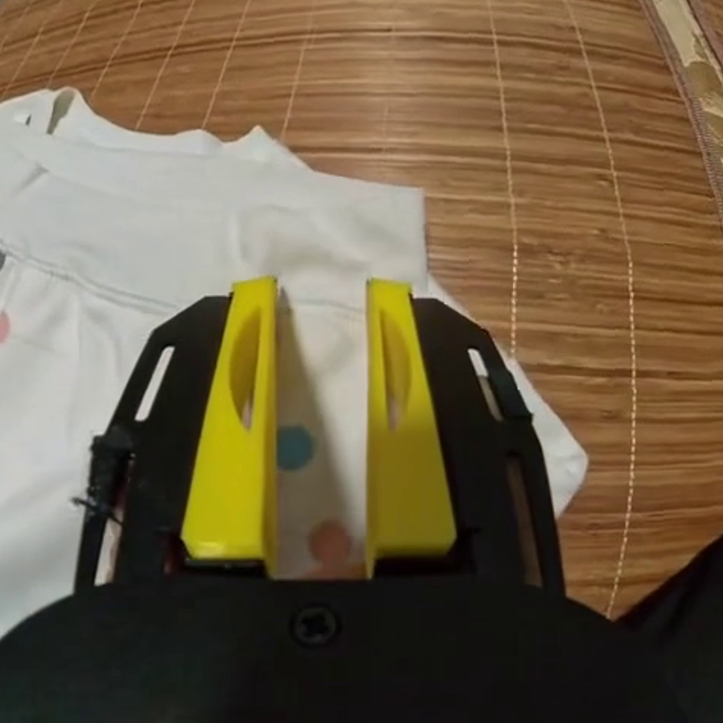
### Next, the distance between pixel (528, 201) and pixel (668, 533). Give it in cm.
Around 20.9 centimetres.

### what's the real distance pixel (668, 553) to pixel (585, 17)
Give it in cm.
Around 39.3 centimetres.

### what depth is pixel (559, 22) at
Give it in cm.
Around 25.3 centimetres.

### Depth estimate for pixel (426, 159), please. Give it in cm.
Around 24.3 centimetres.

### Compared with pixel (84, 5), is pixel (585, 17) farther from the camera? Reply YES or NO.
NO.

### What's the range from the camera to pixel (528, 201) in cm?
Around 23.2 centimetres.

